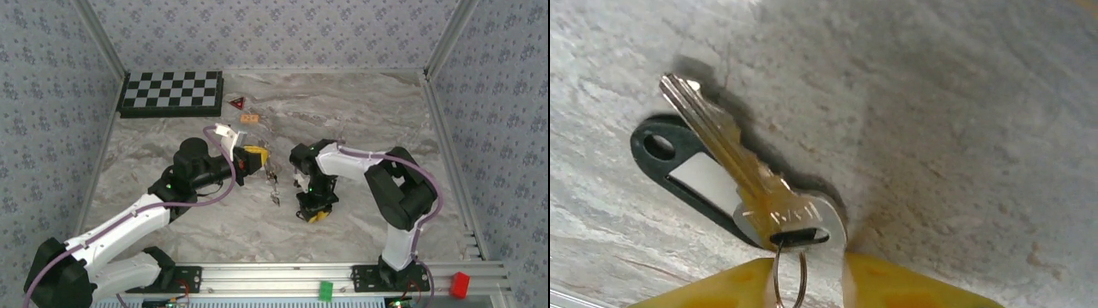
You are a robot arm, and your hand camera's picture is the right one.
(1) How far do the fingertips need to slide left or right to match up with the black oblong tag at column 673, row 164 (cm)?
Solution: left by 3.0 centimeters
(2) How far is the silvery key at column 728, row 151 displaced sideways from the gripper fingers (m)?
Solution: left by 0.016 meters
